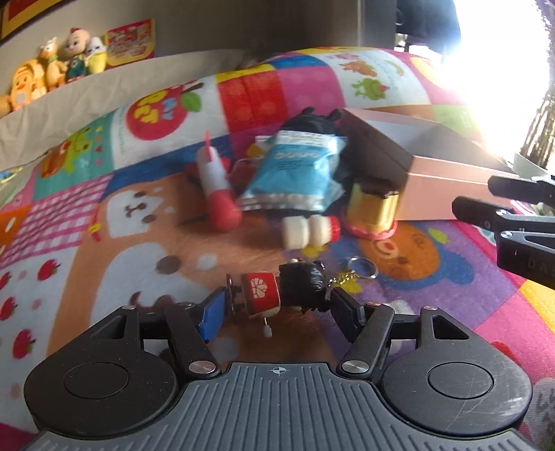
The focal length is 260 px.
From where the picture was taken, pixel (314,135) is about 25.2 cm away.
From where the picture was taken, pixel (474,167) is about 21.3 cm away.
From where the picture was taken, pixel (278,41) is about 96.6 cm away.
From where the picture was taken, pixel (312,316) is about 16.2 cm away.
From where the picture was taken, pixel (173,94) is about 36.6 cm away.
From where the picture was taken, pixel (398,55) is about 44.6 cm away.
